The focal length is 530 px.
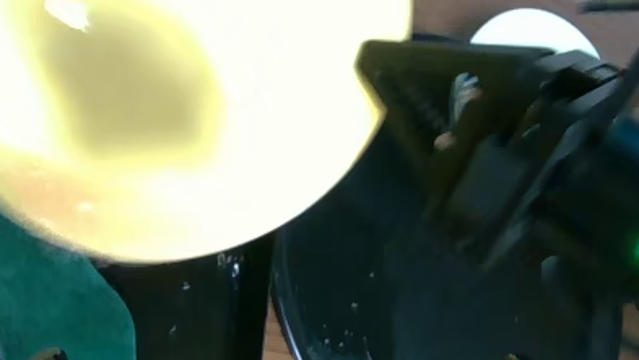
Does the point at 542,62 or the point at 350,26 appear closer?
the point at 542,62

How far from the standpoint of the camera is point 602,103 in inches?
6.96

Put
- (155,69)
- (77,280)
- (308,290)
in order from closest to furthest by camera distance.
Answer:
1. (155,69)
2. (77,280)
3. (308,290)

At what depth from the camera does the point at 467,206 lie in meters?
0.176

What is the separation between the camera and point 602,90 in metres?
0.181

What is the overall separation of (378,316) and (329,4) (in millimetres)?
234

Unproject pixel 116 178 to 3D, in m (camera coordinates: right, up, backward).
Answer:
(-0.080, 0.001, -0.202)

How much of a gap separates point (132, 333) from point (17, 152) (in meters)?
0.154

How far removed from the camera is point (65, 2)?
0.586 feet

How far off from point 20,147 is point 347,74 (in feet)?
0.448

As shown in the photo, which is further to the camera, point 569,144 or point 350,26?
point 350,26

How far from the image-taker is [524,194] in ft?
0.533

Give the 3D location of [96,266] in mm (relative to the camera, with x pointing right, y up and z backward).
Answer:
(-127, -49, -292)

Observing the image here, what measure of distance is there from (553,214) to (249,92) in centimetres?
13.1

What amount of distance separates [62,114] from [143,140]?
0.033 meters

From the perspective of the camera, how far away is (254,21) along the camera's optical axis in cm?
22.5

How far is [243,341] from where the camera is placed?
0.323m

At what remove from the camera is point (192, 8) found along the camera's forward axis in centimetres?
20.8

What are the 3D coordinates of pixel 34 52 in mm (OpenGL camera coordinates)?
(-99, 44, -177)

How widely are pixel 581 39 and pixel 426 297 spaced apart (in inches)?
14.05

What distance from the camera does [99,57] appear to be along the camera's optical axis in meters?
0.193

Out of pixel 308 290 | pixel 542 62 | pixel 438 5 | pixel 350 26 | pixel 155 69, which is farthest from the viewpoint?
pixel 438 5
